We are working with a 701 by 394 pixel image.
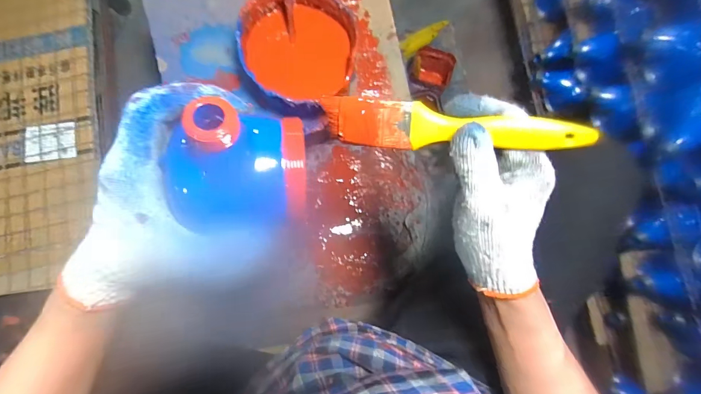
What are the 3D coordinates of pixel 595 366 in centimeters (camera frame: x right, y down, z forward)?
(44.1, 30.5, 62.6)

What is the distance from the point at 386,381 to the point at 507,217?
15.6cm

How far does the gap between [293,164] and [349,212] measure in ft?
1.797

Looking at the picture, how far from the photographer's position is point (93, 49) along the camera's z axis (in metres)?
0.656

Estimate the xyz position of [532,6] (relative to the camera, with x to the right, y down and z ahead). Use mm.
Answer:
(380, -397, 717)

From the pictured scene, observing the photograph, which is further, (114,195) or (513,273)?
(513,273)

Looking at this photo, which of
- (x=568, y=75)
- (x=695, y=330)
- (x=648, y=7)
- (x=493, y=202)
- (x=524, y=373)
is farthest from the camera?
(x=568, y=75)

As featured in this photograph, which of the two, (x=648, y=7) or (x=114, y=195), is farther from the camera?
(x=648, y=7)

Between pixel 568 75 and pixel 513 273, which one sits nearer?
pixel 513 273

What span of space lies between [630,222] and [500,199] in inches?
17.36

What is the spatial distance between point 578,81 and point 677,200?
272 mm

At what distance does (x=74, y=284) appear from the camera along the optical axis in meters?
0.218

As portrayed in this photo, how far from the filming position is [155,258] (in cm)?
21.1

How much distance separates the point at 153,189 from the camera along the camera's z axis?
0.664ft

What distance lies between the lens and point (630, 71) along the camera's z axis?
0.510 m

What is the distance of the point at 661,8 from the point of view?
47.9cm

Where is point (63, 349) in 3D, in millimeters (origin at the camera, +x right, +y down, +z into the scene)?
(-191, 101, 225)

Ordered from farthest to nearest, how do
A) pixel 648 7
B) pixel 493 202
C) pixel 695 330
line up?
pixel 648 7
pixel 695 330
pixel 493 202

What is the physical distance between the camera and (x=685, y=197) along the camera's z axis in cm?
43.3

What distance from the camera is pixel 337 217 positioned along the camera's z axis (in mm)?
747

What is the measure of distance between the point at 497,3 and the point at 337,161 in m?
0.592

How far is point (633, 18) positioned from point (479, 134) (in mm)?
496

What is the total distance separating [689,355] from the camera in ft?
1.539
